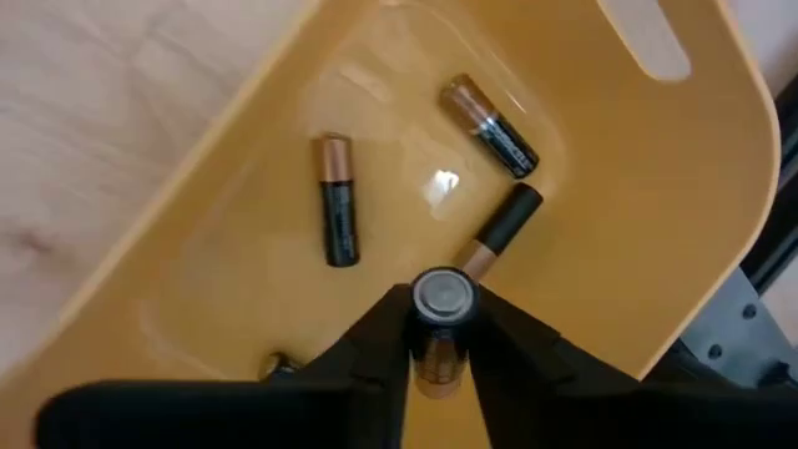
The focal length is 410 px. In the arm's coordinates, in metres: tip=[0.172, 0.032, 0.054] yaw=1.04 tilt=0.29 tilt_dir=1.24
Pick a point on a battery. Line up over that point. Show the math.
Battery: at (443, 313)
Going straight down, the gripper lands at: (384, 227)
Gap right in the image ≈ -0.009 m (as if seen from straight overhead; perspective puts the point's pixel right of the landing spot)
Gap up in the image ≈ 0.010 m (as if seen from straight overhead; perspective puts the point's pixel below the landing spot)
Image right, in the arm's axes = (cos(yaw), sin(yaw)) = (cos(1.04), sin(1.04)) = (0.506, 0.862)
Image up, in the arm's axes = (-sin(yaw), cos(yaw)) = (-0.862, 0.506)
Move = gap right × image right + gap up × image up = -0.009 × (0.506, 0.862) + 0.010 × (-0.862, 0.506) = (-0.013, -0.003) m
Target = tip + move = (0.172, 0.032) + (-0.013, -0.003) = (0.159, 0.029) m
Length of the move = √((-0.013)² + (-0.003)²) = 0.013 m
Lined up already (within 0.02 m)? 0.013 < 0.02, so yes
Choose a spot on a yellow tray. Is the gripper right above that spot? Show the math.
Yellow tray: at (648, 212)
Going straight down, the gripper lands at: (384, 227)
Gap right in the image ≈ 0.083 m
Gap up in the image ≈ 0.013 m
Image right, in the arm's axes = (cos(yaw), sin(yaw)) = (cos(1.04), sin(1.04)) = (0.506, 0.862)
Image up, in the arm's axes = (-sin(yaw), cos(yaw)) = (-0.862, 0.506)
Move = gap right × image right + gap up × image up = 0.083 × (0.506, 0.862) + 0.013 × (-0.862, 0.506) = (0.031, 0.078) m
Target = tip + move = (0.172, 0.032) + (0.031, 0.078) = (0.203, 0.110) m
Length of the move = √(0.031² + 0.078²) = 0.084 m
Lined up (within 0.02 m)? 0.084 ≥ 0.02, so no
